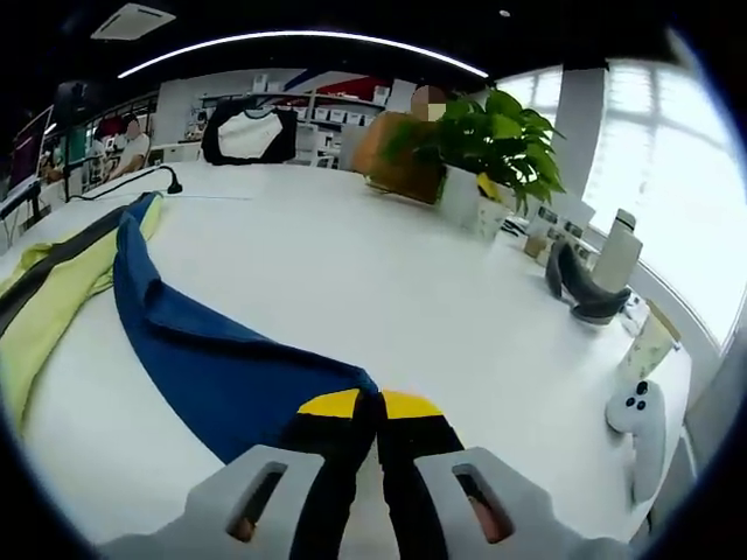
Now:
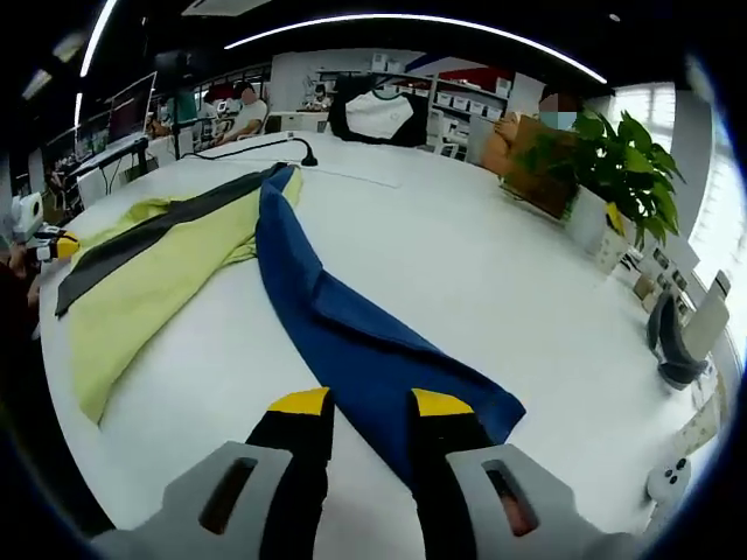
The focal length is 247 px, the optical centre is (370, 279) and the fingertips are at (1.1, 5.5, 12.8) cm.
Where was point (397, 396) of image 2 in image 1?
[230, 397]
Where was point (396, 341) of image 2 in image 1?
[221, 337]
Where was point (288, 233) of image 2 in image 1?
[130, 255]
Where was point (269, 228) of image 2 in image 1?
[121, 254]
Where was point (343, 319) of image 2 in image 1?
[171, 324]
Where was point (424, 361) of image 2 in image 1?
[261, 356]
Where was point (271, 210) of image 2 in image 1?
[123, 237]
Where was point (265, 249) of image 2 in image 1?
[118, 275]
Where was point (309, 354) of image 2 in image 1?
[151, 365]
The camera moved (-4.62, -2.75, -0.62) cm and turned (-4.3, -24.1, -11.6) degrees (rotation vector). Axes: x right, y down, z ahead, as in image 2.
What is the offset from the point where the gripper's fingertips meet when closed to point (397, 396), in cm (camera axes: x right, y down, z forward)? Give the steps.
Same point in image 1: (230, 397)
Lens distortion: too large to triangulate
Depth by eye ≈ 13.2 cm
Right of the camera ≈ 1.6 cm
Down from the camera ≈ 6.8 cm
From the fingertips = (right, down, depth) - fingertips = (1.6, 6.8, 13.2) - (1.1, 5.5, 12.8) = (0.5, 1.3, 0.4) cm
Between the fingers? maybe
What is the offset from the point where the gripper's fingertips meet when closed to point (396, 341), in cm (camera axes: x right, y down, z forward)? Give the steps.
Same point in image 1: (221, 337)
Lens distortion: too large to triangulate
Depth by eye ≈ 15.6 cm
Right of the camera = (x - centre x) × depth / focal length = (396 - 370) × 15.6 / 247 = 1.6 cm
Down from the camera = (y - centre y) × depth / focal length = (341 - 279) × 15.6 / 247 = 3.9 cm
From the fingertips = (right, down, depth) - fingertips = (1.6, 3.9, 15.6) - (1.1, 5.5, 12.8) = (0.5, -1.6, 2.8) cm
Between the fingers? no
